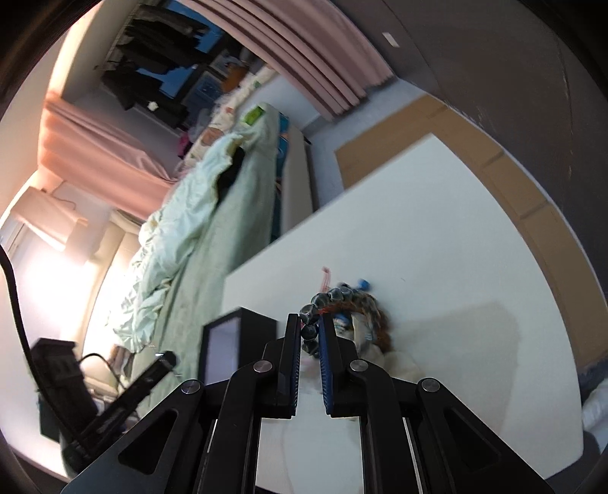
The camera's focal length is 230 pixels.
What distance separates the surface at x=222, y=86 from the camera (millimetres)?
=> roughly 1744 millimetres
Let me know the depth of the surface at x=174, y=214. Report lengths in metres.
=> roughly 1.159 metres
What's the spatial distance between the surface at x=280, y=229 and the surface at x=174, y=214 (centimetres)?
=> roughly 80.7 centimetres
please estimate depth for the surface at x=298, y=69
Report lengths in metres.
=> roughly 1.087 metres
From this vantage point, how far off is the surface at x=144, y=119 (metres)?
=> roughly 1.822 metres
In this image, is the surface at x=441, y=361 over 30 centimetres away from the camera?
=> no
